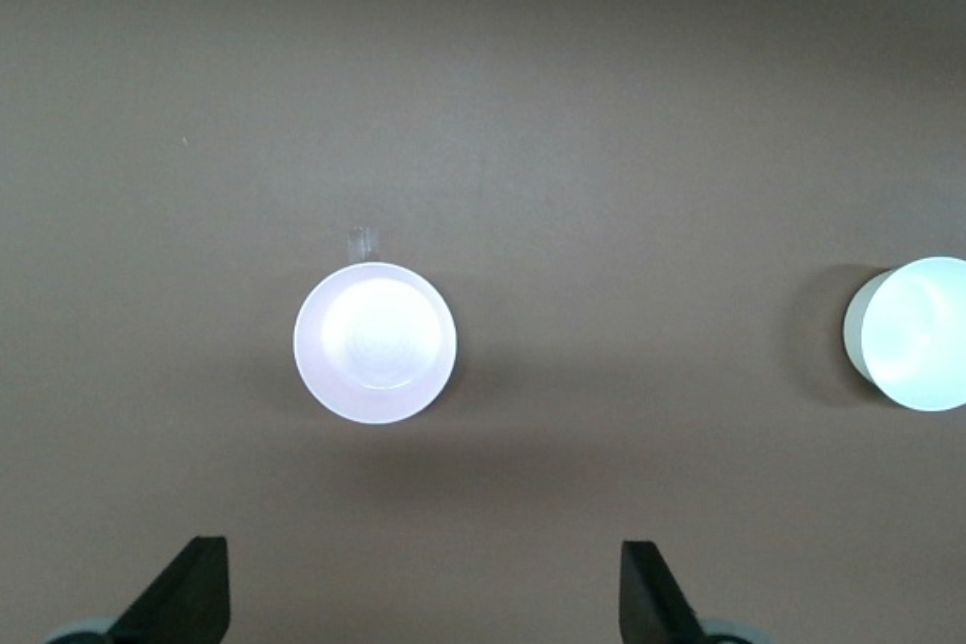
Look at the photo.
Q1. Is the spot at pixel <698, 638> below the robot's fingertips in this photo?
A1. Yes.

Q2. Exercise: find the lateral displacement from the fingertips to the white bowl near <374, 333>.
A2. Left: 6.6 centimetres.

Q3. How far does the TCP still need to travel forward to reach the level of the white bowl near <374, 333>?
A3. About 36.7 centimetres.

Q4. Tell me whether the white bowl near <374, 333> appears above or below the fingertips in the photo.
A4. Above.

